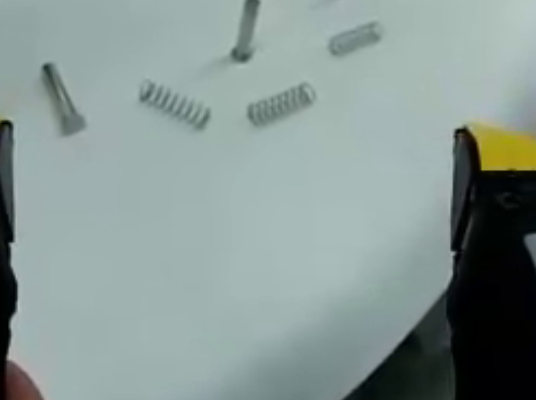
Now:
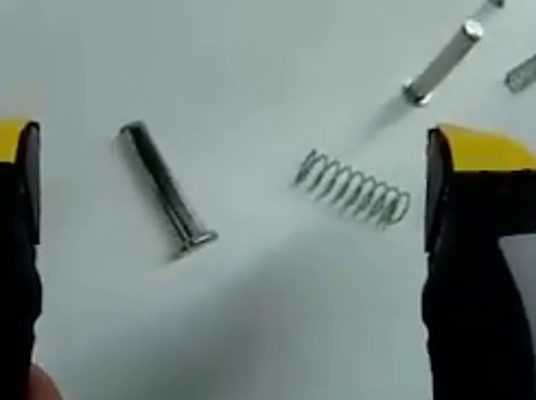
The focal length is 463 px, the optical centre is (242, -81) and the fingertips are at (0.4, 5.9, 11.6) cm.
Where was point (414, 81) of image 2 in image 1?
[236, 46]
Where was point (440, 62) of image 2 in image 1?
[247, 26]
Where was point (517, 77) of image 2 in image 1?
[339, 43]
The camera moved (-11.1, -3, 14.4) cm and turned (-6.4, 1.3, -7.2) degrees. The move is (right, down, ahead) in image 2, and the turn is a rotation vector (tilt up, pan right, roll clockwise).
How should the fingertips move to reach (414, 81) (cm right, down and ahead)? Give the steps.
In image 1: (236, 46)
Lens distortion: too large to triangulate
Depth ≈ 22.5 cm
Right of the camera ≈ 9.2 cm
Down from the camera ≈ 8.7 cm
From the fingertips = (right, down, depth) − fingertips = (9.2, 8.7, 22.5) − (0.4, 5.9, 11.6) = (8.8, 2.8, 10.9) cm
Between the fingers? no
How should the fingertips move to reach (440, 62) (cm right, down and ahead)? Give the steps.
In image 1: (247, 26)
Lens distortion: too large to triangulate
Depth ≈ 20.8 cm
Right of the camera ≈ 9.9 cm
Down from the camera ≈ 7.1 cm
From the fingertips = (right, down, depth) − fingertips = (9.9, 7.1, 20.8) − (0.4, 5.9, 11.6) = (9.5, 1.2, 9.2) cm
Between the fingers? no
